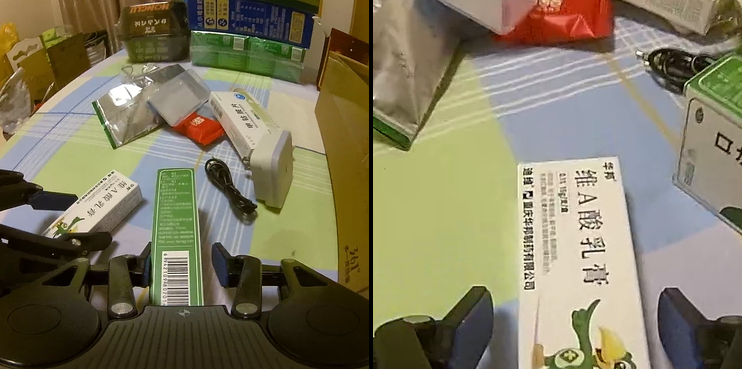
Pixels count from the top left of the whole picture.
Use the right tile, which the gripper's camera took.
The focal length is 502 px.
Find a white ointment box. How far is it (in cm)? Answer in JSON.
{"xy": [584, 287], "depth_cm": 15.1}
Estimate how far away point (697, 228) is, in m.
0.197
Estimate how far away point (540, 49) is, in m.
0.274
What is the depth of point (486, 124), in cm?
23.8
